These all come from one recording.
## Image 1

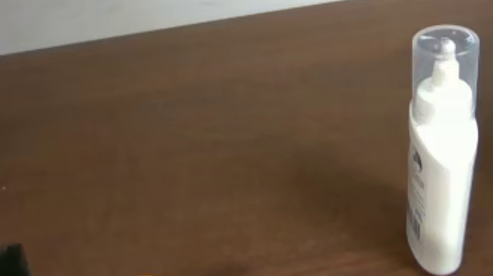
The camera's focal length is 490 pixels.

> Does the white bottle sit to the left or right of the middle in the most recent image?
right
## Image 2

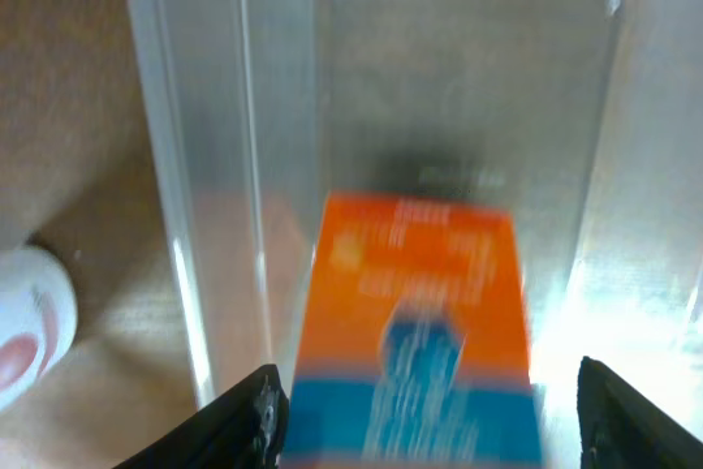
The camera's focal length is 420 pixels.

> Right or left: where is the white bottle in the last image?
left
